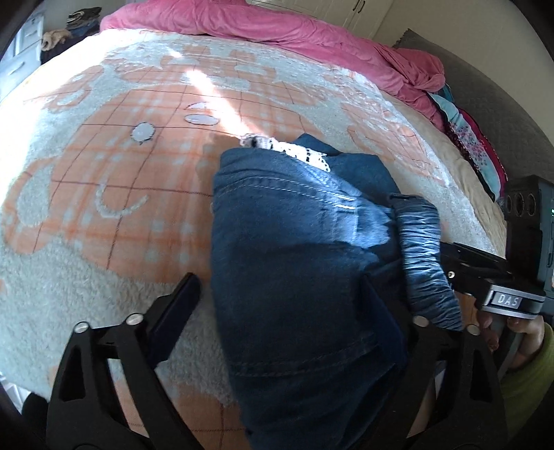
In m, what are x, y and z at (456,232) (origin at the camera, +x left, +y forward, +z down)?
(-0.265, 0.232, 0.018)

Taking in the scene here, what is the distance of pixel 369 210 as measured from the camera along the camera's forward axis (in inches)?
4.87

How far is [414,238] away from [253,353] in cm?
10.9

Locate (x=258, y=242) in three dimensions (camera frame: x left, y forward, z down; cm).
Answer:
(0.9, 9.9, 1.0)

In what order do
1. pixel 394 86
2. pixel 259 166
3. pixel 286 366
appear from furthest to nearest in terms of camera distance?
pixel 394 86, pixel 259 166, pixel 286 366

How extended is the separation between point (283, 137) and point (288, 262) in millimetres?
161

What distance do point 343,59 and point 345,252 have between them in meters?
0.783

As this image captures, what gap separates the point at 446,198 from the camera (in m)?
0.284

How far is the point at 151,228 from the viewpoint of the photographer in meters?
0.117

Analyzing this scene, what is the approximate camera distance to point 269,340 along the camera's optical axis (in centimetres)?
8.1

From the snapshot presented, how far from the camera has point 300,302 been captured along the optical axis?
89 millimetres

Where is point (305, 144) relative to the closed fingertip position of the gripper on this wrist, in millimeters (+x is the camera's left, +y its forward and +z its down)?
(-26, 50, -103)

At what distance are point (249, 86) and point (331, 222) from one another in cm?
26.3

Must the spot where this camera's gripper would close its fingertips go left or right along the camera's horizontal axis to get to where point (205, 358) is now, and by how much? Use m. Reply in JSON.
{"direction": "left", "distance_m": 0.037}

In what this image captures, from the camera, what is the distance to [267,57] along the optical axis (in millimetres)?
403

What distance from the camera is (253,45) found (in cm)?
46.7

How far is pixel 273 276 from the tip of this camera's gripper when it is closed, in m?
0.040

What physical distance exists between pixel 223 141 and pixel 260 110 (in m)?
0.084

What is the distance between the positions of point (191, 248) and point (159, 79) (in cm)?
26.9

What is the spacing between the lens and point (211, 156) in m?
0.168

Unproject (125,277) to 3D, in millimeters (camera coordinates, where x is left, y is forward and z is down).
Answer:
(87, 97, 33)

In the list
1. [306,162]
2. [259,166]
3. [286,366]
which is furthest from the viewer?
[306,162]

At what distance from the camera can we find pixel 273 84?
297 mm

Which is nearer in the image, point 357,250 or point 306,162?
point 357,250

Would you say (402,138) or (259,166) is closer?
(259,166)

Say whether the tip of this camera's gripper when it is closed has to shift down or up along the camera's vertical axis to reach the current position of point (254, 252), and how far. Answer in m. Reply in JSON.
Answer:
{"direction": "up", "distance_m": 0.020}

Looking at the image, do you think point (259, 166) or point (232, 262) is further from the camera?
point (259, 166)
